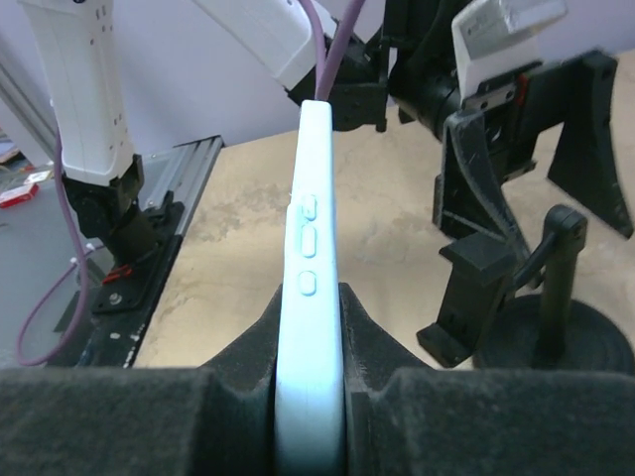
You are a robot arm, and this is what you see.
> does the surface at 359,224 sit further than 40 centimeters away from the lens
Yes.
> farther from camera: the surface at 435,52 or the surface at 24,319? Tell me briefly.
Looks like the surface at 24,319.
> Taking 14 centimeters as the threshold, is the surface at 299,217 beyond it from the camera?
No.
> Could you estimate how far the surface at 117,403 is from the camera? [centimeters] Tell me briefly.
Estimated at 3.3 centimeters.
> Tell me whether the surface at 220,231 is closer to the camera than the surface at 135,420.
No.
> Let me check the distance from the surface at 299,217 to the surface at 435,52. [centimeters] Tell me briefly.
I'd say 26.3 centimeters.
> how far away is the surface at 359,224 from the surface at 220,231
[centimeters] Tell me briefly.
That's roughly 19.4 centimeters.
